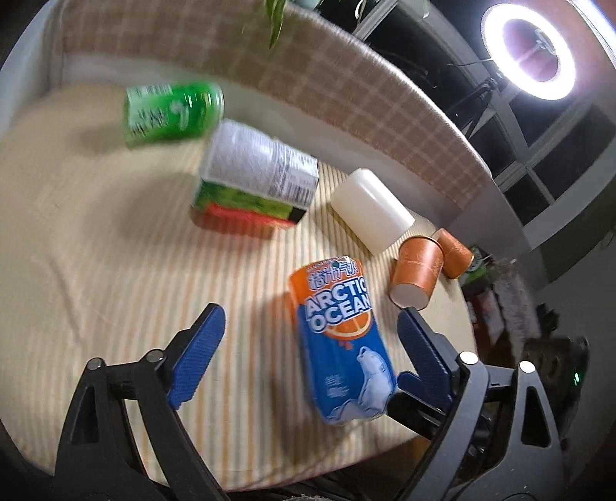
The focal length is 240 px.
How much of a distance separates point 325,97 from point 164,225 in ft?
0.901

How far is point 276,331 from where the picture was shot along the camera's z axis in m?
0.190

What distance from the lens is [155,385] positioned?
5.4cm

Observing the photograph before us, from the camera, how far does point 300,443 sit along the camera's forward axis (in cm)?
14.3

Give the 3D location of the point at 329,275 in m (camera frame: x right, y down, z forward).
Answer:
(0.015, 0.021, 0.173)

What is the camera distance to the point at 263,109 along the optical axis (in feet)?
1.013

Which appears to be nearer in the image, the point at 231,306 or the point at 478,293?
the point at 231,306

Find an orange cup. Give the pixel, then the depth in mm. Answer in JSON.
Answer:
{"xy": [418, 270], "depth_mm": 266}

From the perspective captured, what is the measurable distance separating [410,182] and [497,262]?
78.9 cm

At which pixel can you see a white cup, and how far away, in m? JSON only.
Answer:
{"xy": [372, 210], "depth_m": 0.270}

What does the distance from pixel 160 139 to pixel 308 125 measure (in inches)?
8.72

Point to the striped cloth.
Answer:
[96, 270]

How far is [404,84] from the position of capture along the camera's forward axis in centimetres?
27.5

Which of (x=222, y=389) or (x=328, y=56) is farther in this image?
(x=328, y=56)

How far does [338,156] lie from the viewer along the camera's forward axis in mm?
396

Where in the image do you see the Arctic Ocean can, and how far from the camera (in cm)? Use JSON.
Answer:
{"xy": [343, 343], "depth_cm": 15.1}

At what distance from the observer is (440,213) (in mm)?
548

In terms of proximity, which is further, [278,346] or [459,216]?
[459,216]

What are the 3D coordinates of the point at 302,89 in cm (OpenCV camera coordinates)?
(-0.8, -22.2, 28.5)

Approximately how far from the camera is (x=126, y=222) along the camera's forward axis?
6.28 inches

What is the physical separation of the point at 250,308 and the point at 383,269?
19.9cm
